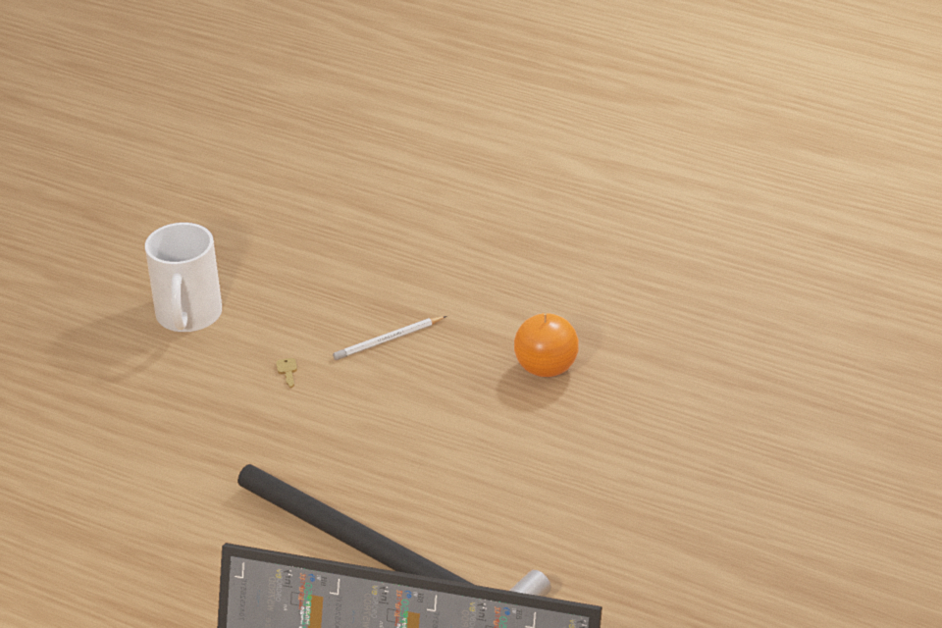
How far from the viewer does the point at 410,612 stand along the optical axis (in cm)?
222.8

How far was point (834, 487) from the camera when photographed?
257.4 centimetres

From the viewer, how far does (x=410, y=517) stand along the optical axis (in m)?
2.568

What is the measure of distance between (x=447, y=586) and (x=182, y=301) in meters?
0.683

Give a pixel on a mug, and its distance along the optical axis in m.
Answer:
(183,277), 2.765 m

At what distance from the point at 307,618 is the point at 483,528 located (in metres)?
0.337

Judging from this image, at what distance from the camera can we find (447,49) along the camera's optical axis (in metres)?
3.220

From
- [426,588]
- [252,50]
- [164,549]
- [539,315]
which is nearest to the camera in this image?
[426,588]

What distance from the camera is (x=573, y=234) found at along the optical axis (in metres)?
2.915

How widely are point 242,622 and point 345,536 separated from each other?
0.268 meters

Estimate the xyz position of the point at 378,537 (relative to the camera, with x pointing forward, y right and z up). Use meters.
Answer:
(2.511, -0.089, -0.214)

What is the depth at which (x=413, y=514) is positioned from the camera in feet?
8.434

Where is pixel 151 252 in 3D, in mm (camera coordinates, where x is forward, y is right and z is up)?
(2798, -341, 65)

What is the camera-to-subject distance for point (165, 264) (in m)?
2.756

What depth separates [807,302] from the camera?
9.191 ft

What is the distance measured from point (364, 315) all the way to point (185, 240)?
0.208 m

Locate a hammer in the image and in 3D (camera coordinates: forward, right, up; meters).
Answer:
(360, 532), at (2.518, -0.106, -0.210)

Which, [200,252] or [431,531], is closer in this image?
[431,531]

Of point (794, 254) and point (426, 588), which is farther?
point (794, 254)
